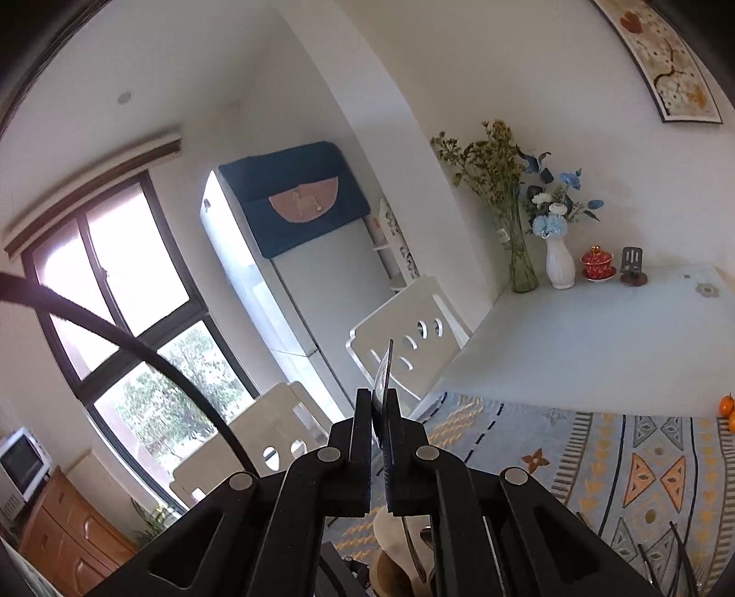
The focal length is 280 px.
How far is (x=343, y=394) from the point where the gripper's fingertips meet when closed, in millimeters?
1078

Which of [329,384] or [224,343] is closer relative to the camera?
[329,384]

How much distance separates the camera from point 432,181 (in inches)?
28.63

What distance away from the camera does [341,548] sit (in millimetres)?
314

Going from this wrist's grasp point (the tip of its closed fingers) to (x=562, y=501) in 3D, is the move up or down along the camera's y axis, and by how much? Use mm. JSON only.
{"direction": "down", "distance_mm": 179}

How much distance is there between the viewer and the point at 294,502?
5.7 centimetres

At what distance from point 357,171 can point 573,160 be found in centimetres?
87.2

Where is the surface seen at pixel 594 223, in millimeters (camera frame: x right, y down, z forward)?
(645, -295, 580)

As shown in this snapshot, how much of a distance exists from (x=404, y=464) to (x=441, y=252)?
2.809 ft

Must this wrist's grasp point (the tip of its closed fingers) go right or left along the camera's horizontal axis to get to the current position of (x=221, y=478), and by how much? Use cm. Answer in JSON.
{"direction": "left", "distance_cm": 29.3}

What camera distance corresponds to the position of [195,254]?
4.507ft

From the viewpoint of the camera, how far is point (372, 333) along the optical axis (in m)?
0.676

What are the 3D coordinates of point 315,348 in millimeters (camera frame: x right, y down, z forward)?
(-212, 87, 1095)

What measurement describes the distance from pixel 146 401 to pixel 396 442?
1.889m

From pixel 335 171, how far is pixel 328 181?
6.4 cm

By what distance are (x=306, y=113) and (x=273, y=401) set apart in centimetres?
131.8

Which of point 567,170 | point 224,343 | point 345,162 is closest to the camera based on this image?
point 567,170

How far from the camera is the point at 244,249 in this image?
3.110ft

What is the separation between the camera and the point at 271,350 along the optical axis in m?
1.426

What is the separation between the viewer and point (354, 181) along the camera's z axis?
1.125 meters

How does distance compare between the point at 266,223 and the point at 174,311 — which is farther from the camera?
the point at 174,311

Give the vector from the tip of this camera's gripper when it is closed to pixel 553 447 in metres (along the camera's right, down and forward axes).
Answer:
(0.263, 0.138, 0.188)

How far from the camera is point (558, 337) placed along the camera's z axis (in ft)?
1.753

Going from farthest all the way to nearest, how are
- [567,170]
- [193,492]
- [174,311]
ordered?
1. [174,311]
2. [567,170]
3. [193,492]

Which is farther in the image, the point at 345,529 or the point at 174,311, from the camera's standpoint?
the point at 174,311

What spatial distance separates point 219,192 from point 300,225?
0.344m

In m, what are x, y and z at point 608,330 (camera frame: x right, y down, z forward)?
(0.523, 0.009, 0.456)
